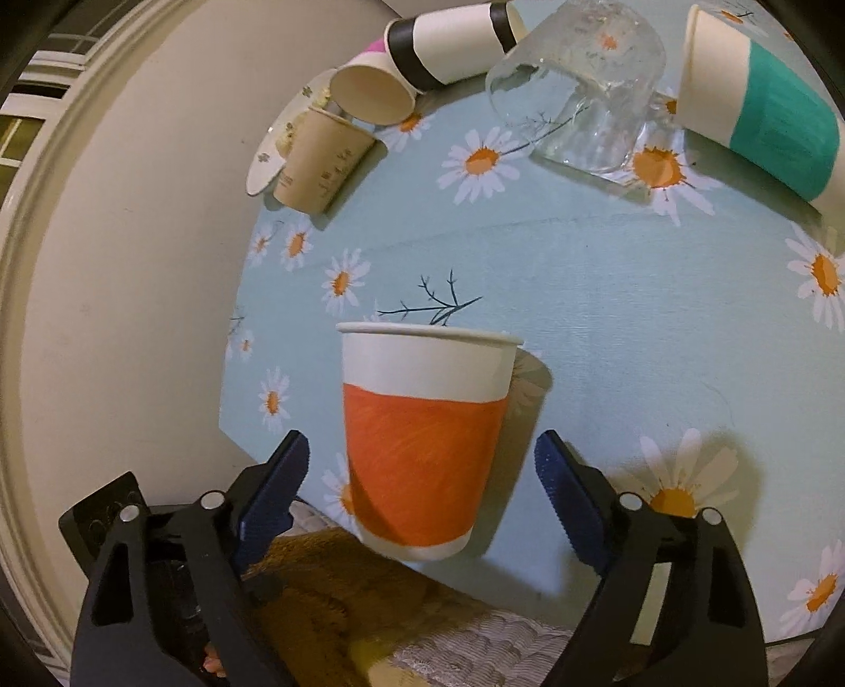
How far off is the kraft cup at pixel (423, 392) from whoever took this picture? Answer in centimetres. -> ~9.8 centimetres
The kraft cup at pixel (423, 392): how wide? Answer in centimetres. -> ~5.5 centimetres
